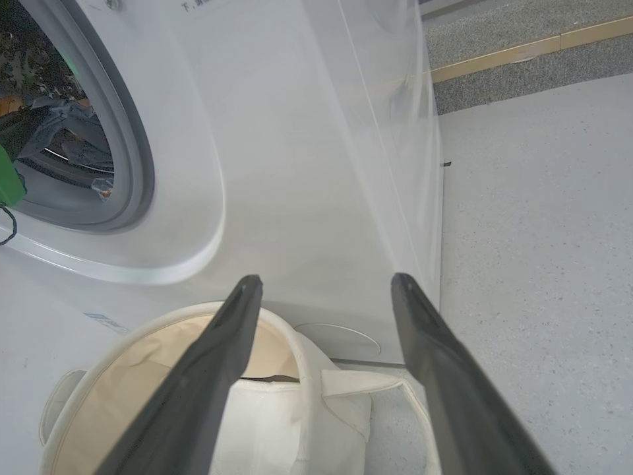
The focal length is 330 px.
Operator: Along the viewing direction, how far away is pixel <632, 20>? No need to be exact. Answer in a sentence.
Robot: Pixel <632, 20> sits 56 cm from the camera.
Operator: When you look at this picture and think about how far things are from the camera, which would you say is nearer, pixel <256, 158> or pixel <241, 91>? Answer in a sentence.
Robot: Looking at pixel <256, 158> and pixel <241, 91>, the camera sits closer to pixel <241, 91>.
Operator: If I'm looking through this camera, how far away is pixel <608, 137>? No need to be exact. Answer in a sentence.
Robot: From the viewpoint of this photo, pixel <608, 137> is 54 cm away.
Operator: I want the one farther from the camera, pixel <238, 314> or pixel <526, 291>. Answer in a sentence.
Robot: Out of pixel <238, 314> and pixel <526, 291>, the one further from the camera is pixel <526, 291>.
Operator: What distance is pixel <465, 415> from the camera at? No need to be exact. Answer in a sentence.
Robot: The estimated depth of pixel <465, 415> from the camera is 6 cm.
